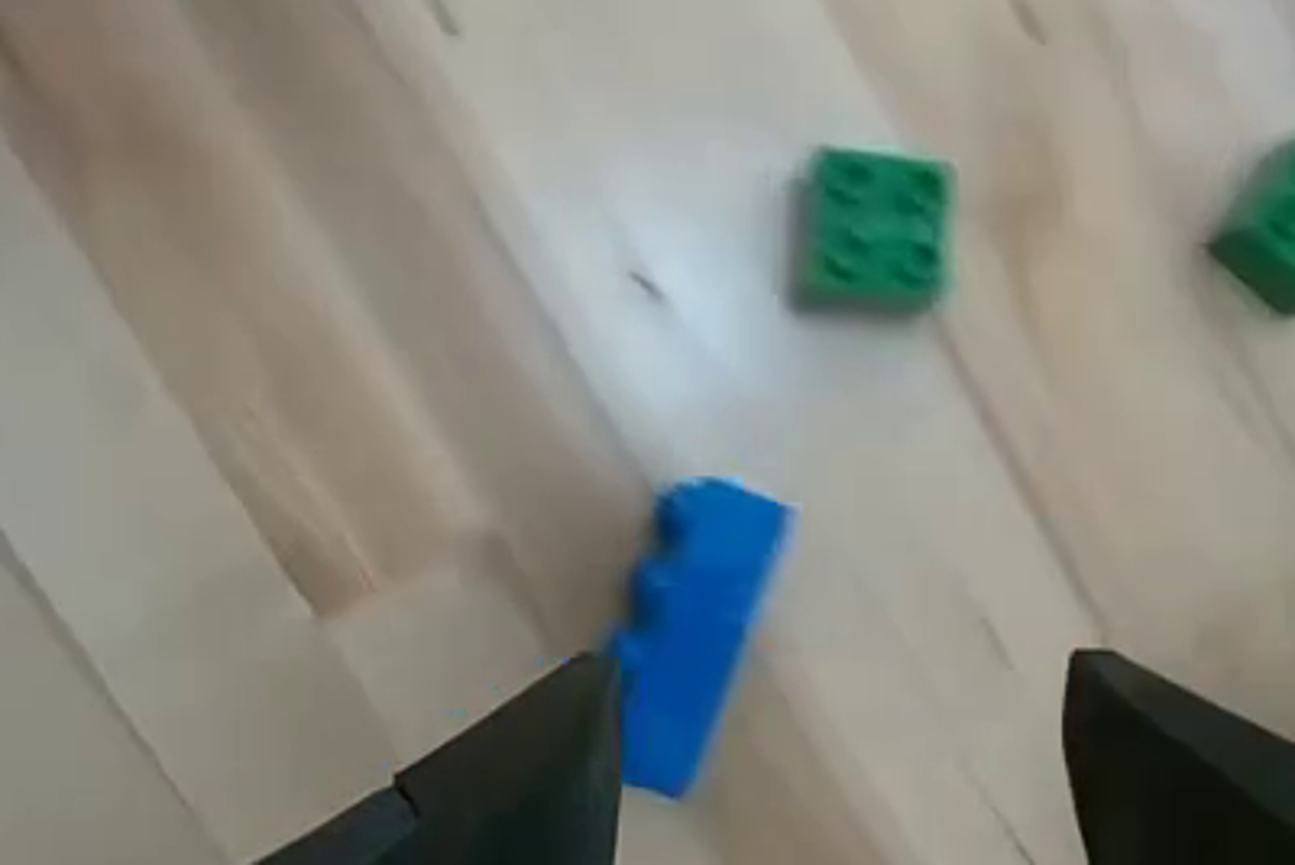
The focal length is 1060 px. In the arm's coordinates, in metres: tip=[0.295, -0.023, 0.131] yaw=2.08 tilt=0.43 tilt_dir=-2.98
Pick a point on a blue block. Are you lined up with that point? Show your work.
Blue block: at (720, 529)
Spot straight below the gripper: (706, 635)
Error right in the image ≈ 0.003 m
Error up in the image ≈ 0.021 m
Image right, in the arm's axes = (cos(yaw), sin(yaw)) = (cos(2.08), sin(2.08)) = (-0.487, 0.873)
Image up, in the arm's axes = (-sin(yaw), cos(yaw)) = (-0.873, -0.487)
Move = error right · image right + error up · image up = 0.003 · (-0.487, 0.873) + 0.021 · (-0.873, -0.487) = (-0.020, -0.008) m
Target = tip + move = (0.295, -0.023) + (-0.020, -0.008) = (0.275, -0.031) m
Distance to move = √((-0.020)² + (-0.008)²) = 0.022 m
Lined up (within 0.02 m)? 0.022 ≥ 0.02, so no
